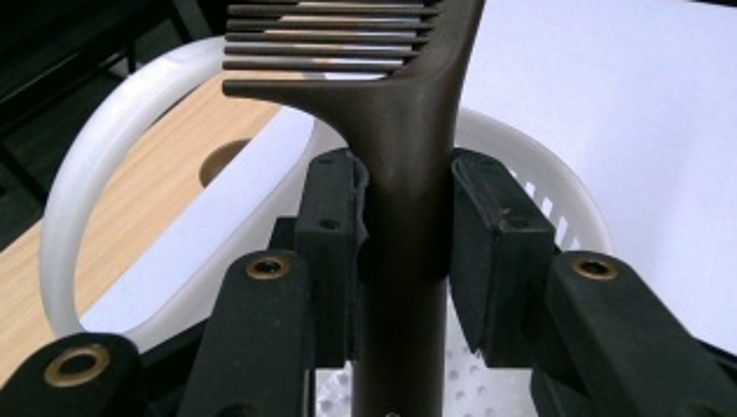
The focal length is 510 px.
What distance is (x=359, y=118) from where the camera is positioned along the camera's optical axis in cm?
9.7

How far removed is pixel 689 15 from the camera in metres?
0.34

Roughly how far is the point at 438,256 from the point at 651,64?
0.28 metres

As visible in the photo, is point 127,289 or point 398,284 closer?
point 398,284

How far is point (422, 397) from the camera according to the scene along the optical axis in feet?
0.35

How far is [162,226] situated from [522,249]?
24.7cm

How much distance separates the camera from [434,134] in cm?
9.8

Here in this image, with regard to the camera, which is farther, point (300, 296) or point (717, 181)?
point (717, 181)

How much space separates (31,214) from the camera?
1.21 m

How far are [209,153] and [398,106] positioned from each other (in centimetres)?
24.1

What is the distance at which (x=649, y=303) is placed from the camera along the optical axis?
0.07 meters

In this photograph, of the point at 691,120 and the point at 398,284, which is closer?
the point at 398,284

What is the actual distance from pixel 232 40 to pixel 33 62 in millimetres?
926

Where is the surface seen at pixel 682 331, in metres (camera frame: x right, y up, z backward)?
(0.038, -0.015, -0.062)

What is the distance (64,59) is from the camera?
84.5 cm

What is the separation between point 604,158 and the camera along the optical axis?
0.26 metres

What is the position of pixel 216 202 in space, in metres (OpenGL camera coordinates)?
(-0.080, 0.003, -0.267)

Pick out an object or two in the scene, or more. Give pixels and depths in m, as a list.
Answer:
- basket [122, 132]: 0.092 m
- dark brown comb [403, 146]: 0.097 m
